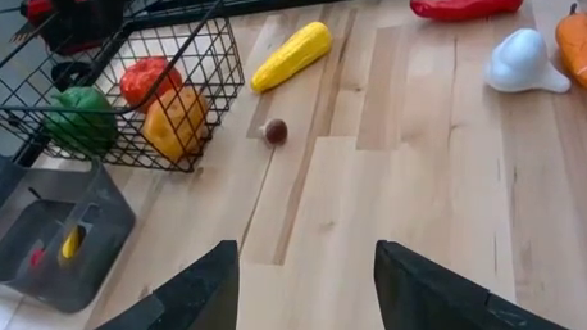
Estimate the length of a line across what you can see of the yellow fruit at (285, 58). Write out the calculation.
Real size ≈ 11.7 cm
Edges: (251, 82), (328, 31)
Size in the image = sqrt((328 - 251)^2 + (82 - 31)^2) = 92 px
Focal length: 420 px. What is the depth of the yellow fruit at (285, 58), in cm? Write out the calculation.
Distance = focal length * real size / size in the image = 420 * 11.7 / 92 = 53.4 cm
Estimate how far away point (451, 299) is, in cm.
7.2
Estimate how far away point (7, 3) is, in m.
3.309
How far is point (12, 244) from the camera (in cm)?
48.3
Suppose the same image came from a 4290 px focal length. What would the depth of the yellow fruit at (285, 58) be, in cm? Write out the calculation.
Distance = focal length * real size / size in the image = 4290 * 11.7 / 92 = 545.6 cm
